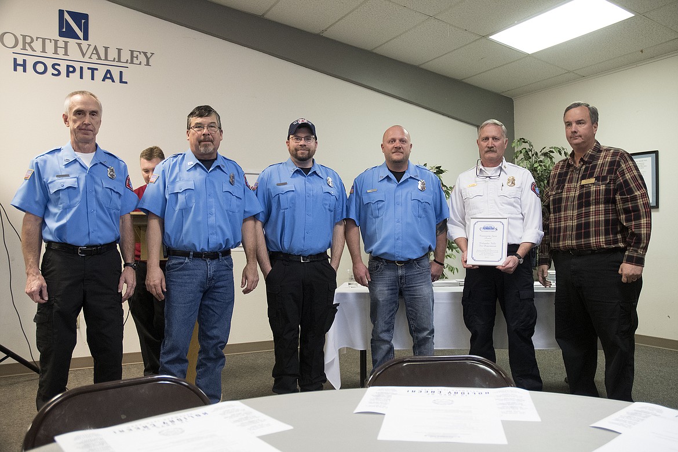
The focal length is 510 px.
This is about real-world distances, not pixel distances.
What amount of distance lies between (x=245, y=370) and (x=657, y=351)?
13.1 feet

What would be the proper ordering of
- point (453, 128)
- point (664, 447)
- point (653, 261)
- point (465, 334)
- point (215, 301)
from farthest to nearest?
point (453, 128)
point (653, 261)
point (465, 334)
point (215, 301)
point (664, 447)

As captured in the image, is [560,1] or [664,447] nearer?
[664,447]

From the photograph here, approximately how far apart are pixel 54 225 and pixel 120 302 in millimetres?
466

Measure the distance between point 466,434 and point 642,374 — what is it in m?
3.93

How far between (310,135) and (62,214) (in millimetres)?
1348

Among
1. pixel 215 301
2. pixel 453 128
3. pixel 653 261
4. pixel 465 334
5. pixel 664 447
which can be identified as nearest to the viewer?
pixel 664 447

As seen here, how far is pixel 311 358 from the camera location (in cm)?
287

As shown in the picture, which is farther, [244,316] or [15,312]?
[244,316]

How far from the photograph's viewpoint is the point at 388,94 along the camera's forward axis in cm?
579

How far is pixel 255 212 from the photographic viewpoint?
2764mm

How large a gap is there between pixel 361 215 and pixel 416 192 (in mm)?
367

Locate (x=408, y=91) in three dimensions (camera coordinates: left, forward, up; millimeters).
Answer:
(-809, 5922, 1574)

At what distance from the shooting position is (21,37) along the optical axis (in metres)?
3.96

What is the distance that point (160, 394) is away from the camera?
46.7 inches

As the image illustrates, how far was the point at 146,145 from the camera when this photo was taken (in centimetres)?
440

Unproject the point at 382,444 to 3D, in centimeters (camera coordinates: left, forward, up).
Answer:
(-7, 87, -37)

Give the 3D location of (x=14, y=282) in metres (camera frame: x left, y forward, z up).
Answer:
(2.52, 3.94, -0.44)

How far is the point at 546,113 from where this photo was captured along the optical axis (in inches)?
252

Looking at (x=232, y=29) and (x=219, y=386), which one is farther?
(x=232, y=29)

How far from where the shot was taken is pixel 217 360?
2.57 metres

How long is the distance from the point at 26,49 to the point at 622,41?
535cm

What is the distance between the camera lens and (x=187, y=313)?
249 centimetres
